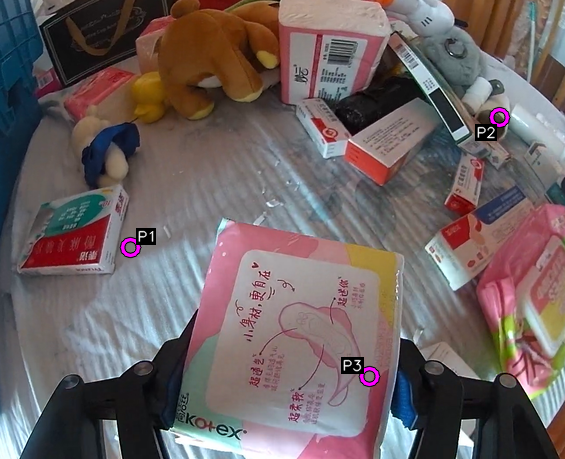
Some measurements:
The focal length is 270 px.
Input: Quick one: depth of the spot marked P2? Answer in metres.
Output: 0.225 m from the camera.
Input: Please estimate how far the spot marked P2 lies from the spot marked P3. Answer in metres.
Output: The distance is about 0.332 m.
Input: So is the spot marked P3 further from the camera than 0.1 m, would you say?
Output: no
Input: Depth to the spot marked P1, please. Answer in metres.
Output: 0.178 m, roughly.
